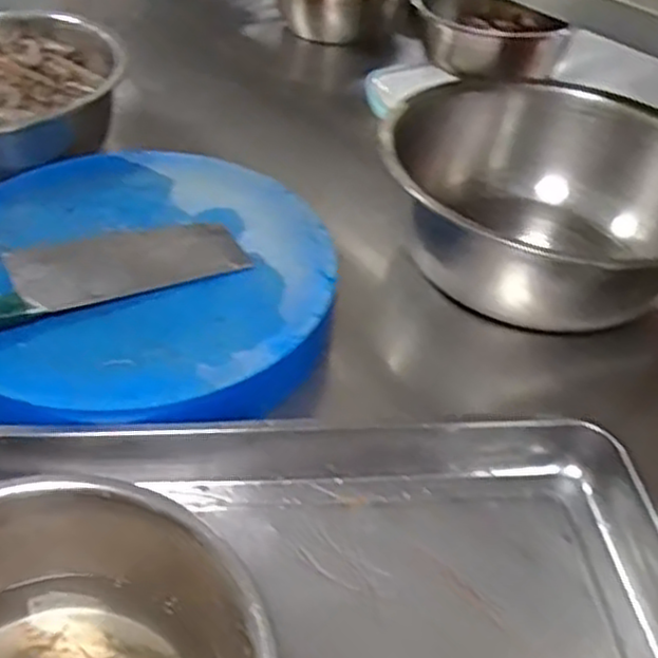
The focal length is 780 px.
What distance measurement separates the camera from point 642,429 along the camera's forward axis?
100.7 centimetres

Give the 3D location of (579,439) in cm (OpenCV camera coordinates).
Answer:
(21.0, 9.4, 68.5)

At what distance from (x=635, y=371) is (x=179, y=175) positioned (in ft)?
1.89

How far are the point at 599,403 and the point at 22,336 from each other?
2.255 feet

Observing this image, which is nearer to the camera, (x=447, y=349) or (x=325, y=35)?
(x=447, y=349)

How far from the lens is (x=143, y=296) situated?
2.429 feet

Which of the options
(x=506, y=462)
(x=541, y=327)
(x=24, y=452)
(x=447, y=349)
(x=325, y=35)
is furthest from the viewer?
(x=325, y=35)

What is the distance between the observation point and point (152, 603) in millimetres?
554

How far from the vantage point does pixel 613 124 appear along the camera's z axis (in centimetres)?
88.2

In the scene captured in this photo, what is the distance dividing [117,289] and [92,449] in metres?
0.17

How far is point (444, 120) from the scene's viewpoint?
0.90 meters

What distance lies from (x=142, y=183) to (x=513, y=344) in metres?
0.47

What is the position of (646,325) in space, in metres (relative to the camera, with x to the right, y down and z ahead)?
(0.338, -0.004, 0.871)

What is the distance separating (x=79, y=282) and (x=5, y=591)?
1.009ft

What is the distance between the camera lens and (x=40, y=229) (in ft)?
2.64

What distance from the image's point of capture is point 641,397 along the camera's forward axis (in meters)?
0.97

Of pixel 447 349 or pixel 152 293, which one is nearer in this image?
pixel 152 293

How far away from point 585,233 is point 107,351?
59.7 cm

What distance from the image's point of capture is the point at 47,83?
3.434 feet

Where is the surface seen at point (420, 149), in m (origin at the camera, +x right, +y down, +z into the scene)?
(0.103, -0.207, 0.908)

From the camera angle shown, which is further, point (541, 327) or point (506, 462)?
point (541, 327)

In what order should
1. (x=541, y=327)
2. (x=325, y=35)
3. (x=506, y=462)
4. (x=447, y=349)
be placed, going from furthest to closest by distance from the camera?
(x=325, y=35) → (x=447, y=349) → (x=541, y=327) → (x=506, y=462)

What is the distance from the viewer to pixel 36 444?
627 millimetres
